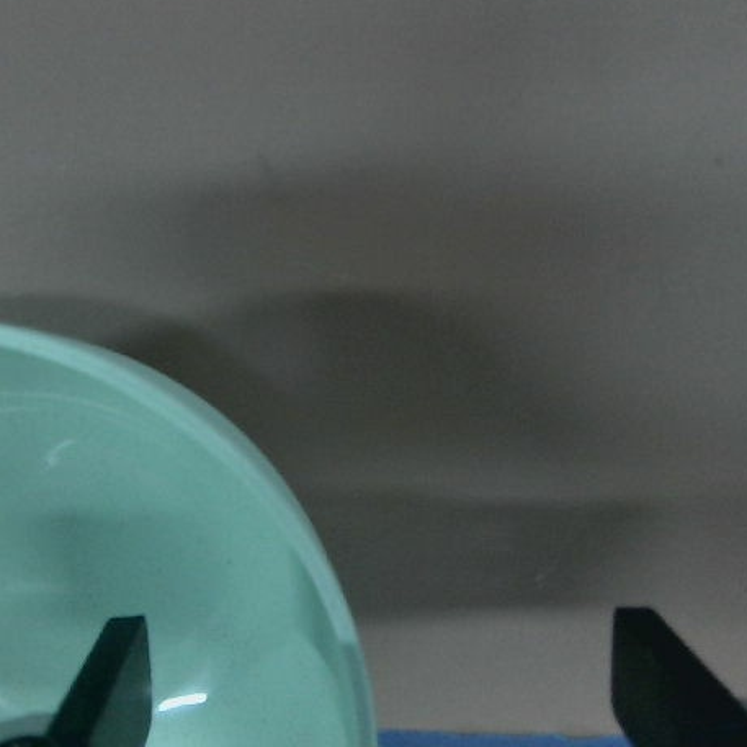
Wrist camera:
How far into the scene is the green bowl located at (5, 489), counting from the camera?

It's 7.3 inches away.

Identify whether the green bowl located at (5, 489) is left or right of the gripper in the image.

The answer is left.

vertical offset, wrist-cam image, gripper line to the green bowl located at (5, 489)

About 0.9 inches up.

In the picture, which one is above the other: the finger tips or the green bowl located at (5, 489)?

In the picture, the green bowl located at (5, 489) is above the finger tips.

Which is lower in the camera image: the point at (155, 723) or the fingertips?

The point at (155, 723) is lower in the camera image.

